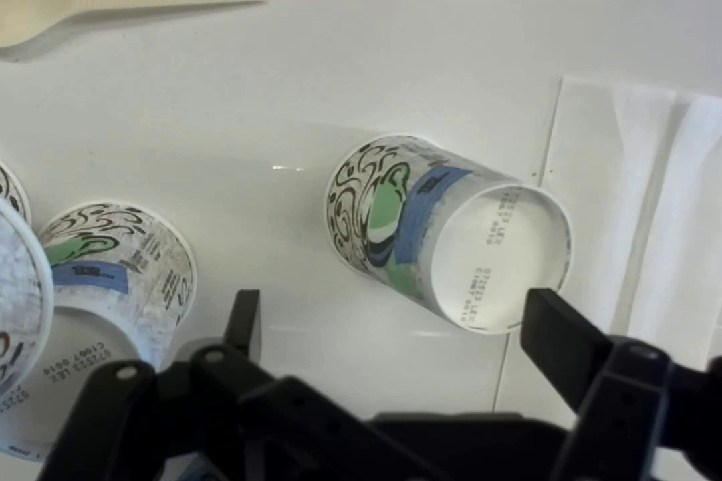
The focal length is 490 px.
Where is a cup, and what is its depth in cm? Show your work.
Pixel: (455, 232)
Opposite edges: (415, 301), (476, 163)
Span in pixels = √((476 - 415)² + (301 - 163)²) = 151 px
Actual span ≈ 6.1 cm
Depth = focal length × actual span / span in pixels = 490 × 6.1 / 151 = 19.8 cm
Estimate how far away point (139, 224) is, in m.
0.250
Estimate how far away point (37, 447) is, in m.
0.173
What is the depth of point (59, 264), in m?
0.186
